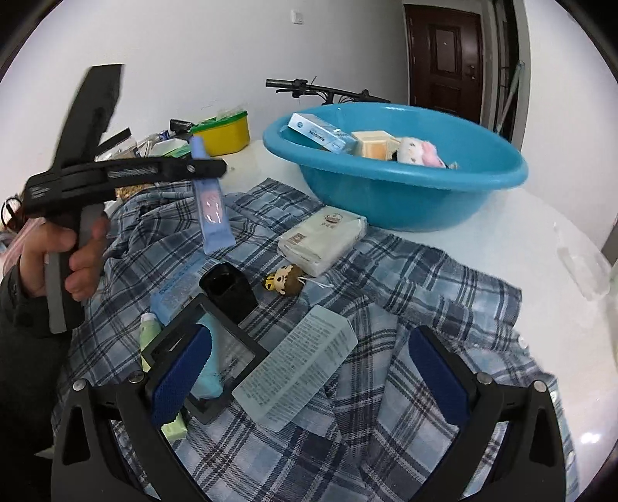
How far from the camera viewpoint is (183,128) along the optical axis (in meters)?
0.580

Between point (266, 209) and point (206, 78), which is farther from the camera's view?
point (206, 78)

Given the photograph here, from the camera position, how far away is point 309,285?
0.644ft

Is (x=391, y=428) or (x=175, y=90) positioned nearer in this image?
(x=391, y=428)

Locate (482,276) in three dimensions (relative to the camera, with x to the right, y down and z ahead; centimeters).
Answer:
(17.0, 1.8, 18.5)

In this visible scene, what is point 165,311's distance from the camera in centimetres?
17.4

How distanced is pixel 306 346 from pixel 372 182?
0.444ft

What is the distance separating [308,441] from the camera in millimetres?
111

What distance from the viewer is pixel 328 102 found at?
76.6 centimetres

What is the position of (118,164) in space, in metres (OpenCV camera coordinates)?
(-0.116, -0.057, 0.102)

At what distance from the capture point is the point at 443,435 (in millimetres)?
101

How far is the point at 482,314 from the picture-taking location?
156 mm

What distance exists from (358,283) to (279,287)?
6.7 cm

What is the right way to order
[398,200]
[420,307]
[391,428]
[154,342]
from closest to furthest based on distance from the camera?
[391,428], [154,342], [420,307], [398,200]

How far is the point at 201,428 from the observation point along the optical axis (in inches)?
4.80

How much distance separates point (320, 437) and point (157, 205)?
0.369 m

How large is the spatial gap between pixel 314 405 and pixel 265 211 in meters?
0.231

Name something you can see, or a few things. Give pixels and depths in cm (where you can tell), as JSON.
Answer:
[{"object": "white table", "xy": [559, 309]}, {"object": "white tissue pack", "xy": [322, 239], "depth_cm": 21.5}, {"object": "black holder", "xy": [228, 289]}, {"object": "blue basin", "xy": [398, 185]}, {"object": "black-framed package", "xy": [216, 363], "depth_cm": 15.0}, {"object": "small doll", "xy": [286, 279], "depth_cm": 18.9}]
